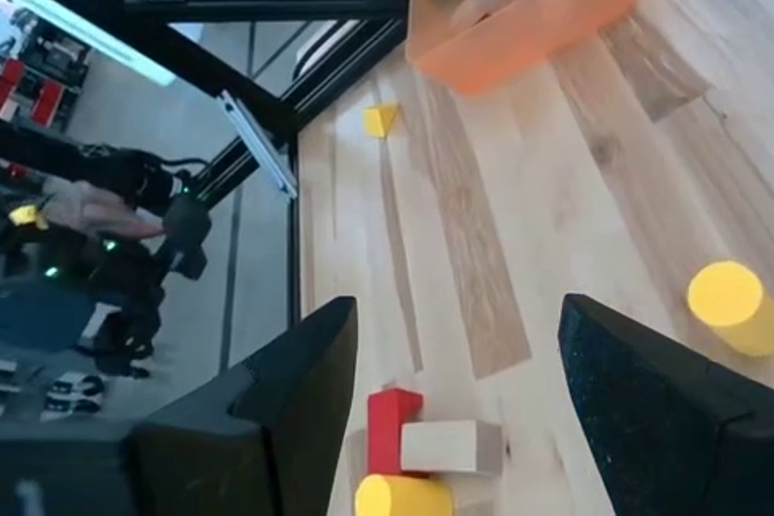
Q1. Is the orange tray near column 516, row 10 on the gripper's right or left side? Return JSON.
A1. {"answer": "right"}

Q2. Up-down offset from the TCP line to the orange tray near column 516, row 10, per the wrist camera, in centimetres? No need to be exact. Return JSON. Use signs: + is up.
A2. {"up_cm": 8}

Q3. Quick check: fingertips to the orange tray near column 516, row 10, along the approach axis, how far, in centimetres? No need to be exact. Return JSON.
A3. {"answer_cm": 33}

